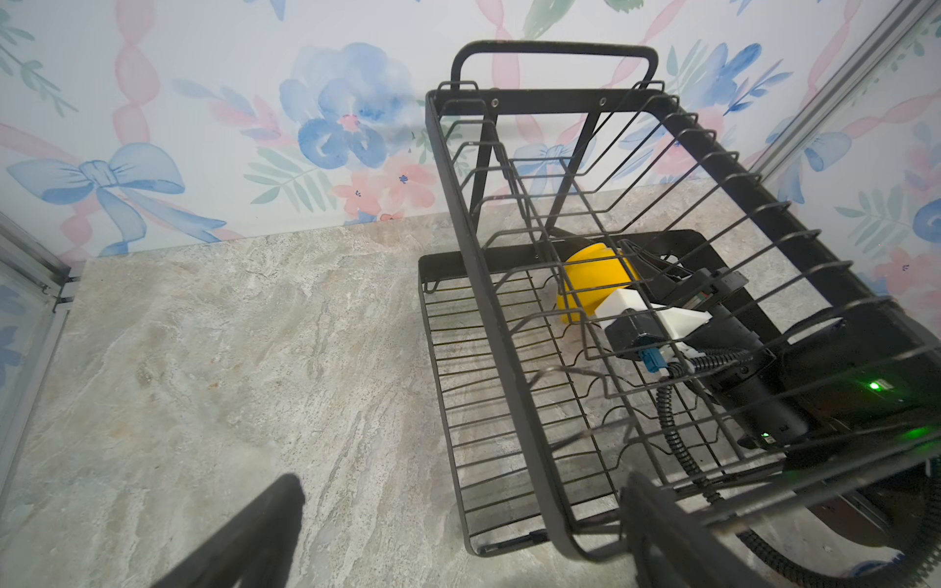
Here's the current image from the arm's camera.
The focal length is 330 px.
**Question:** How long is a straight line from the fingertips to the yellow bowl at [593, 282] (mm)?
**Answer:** Measured at the fingertips, my distance to the yellow bowl at [593, 282] is 295 millimeters.

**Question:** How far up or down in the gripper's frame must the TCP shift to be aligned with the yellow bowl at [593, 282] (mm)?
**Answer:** The gripper's vertical error to the yellow bowl at [593, 282], expressed in its own frame, is 50 millimeters down.

